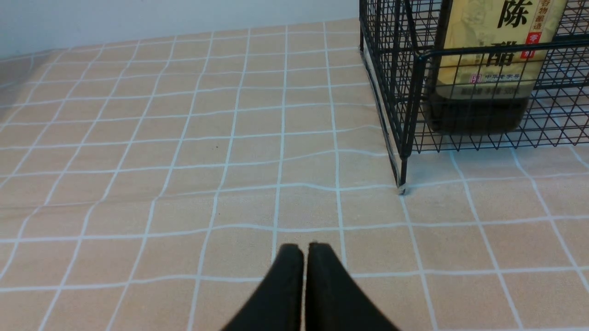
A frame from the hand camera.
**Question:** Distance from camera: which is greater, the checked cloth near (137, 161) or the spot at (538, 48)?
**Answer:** the checked cloth near (137, 161)

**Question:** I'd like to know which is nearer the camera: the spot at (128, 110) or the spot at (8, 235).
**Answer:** the spot at (8, 235)

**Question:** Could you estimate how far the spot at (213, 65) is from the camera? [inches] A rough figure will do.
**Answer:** 19 inches

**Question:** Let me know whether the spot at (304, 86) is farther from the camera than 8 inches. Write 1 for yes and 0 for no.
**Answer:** 1

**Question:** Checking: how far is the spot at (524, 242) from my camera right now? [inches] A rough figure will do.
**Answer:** 11 inches

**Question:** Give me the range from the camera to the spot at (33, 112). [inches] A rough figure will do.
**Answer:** 17 inches

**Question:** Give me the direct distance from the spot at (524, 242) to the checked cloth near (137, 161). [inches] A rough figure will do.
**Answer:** 12 inches

